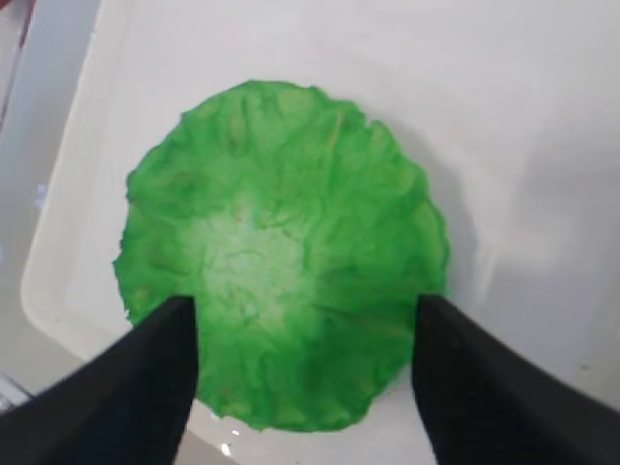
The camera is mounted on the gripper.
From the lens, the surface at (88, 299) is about 9.6 inches away.
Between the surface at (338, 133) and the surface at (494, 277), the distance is 2.8 inches.
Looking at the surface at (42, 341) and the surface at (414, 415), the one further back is the surface at (42, 341).
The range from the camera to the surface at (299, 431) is 7.0 inches.
